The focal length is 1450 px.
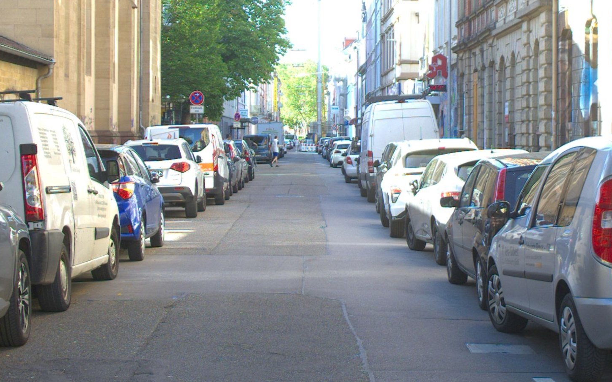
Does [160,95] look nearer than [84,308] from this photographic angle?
No

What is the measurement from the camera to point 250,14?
78251 mm

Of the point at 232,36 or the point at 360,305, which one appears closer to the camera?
the point at 360,305

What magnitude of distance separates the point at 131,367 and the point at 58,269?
260 cm

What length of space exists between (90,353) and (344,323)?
2855 mm

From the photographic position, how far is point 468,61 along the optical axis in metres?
53.3

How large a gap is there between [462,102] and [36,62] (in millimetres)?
21134

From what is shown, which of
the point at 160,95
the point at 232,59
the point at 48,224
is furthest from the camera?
the point at 232,59

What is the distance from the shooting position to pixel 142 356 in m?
10.7

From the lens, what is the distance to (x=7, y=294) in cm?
991

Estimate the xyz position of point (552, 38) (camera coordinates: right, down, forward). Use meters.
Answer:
(5.62, -3.45, 32.91)

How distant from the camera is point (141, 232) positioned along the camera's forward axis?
18.2m

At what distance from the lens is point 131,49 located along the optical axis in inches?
2115

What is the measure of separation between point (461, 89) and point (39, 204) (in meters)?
40.5

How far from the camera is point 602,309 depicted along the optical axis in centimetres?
911

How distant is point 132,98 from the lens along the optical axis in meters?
53.9

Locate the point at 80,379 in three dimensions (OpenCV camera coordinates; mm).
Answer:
(-1489, 1239, 9613)

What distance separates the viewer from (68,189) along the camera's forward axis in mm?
13014

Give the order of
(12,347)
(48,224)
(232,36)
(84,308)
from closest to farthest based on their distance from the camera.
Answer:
1. (12,347)
2. (48,224)
3. (84,308)
4. (232,36)

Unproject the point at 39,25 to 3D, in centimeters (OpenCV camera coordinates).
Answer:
(-683, -420, 3705)

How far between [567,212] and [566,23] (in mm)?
21791

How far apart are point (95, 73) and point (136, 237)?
24303 mm

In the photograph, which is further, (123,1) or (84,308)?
(123,1)
